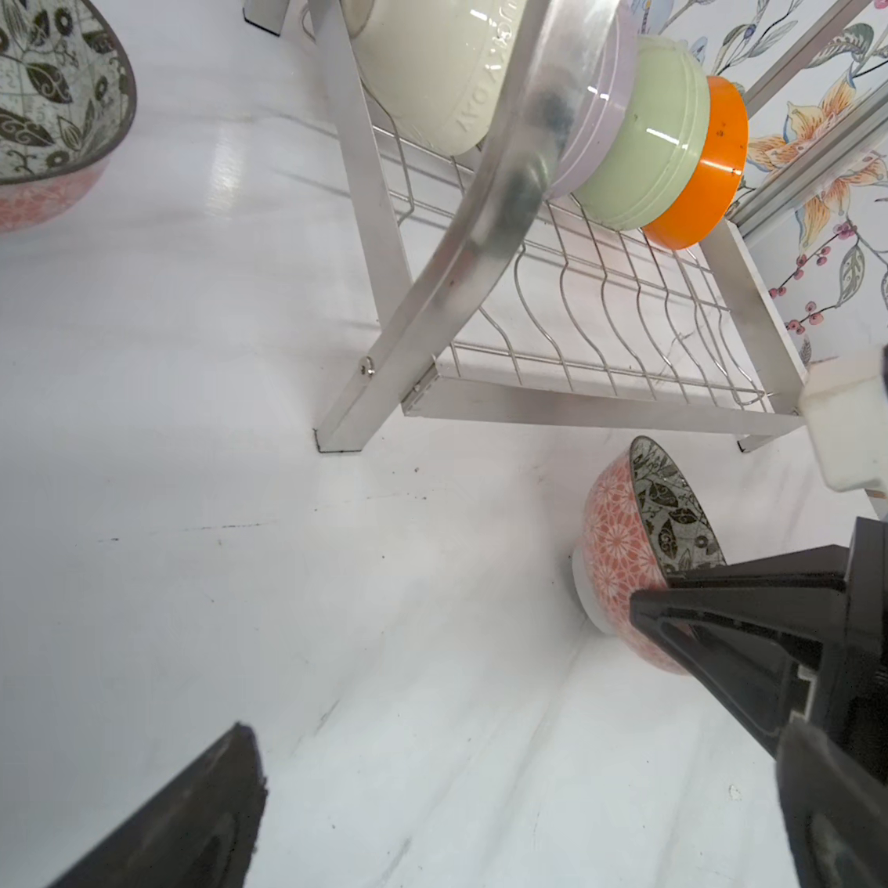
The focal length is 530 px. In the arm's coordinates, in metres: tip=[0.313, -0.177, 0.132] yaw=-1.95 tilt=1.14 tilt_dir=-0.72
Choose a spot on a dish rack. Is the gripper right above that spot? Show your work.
Dish rack: at (428, 283)
Spot straight below the gripper: (300, 786)
Offset right in the picture ≈ -0.020 m (as if seen from straight overhead; perspective puts the point's pixel right of the landing spot)
Offset up in the picture ≈ 0.119 m
Picture right, in the arm's axes = (cos(yaw), sin(yaw)) = (cos(-1.95), sin(-1.95)) = (-0.370, -0.929)
Picture up, in the arm's axes = (-sin(yaw), cos(yaw)) = (0.929, -0.370)
Move = offset right × picture right + offset up × picture up = -0.020 × (-0.370, -0.929) + 0.119 × (0.929, -0.370) = (0.118, -0.025) m
Target = tip + move = (0.313, -0.177) + (0.118, -0.025) = (0.431, -0.202) m
Length of the move = √(0.118² + (-0.025)²) = 0.121 m
Lined up (within 0.02 m)? 0.121 ≥ 0.02, so no
